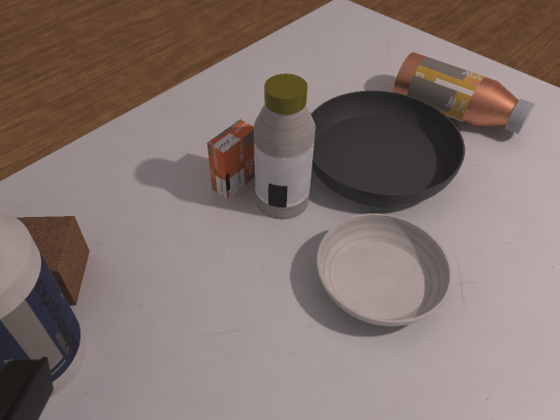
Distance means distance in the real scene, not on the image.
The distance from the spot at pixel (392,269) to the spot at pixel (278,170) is 11.4 cm.
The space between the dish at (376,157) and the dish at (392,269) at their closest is 1.5 cm.
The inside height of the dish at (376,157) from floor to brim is 2.3 cm.
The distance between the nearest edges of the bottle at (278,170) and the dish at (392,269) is 3.8 cm.
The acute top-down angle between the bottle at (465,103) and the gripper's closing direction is 36 degrees.
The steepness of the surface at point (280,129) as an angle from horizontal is 66 degrees.
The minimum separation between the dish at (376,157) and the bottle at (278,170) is 0.8 cm.
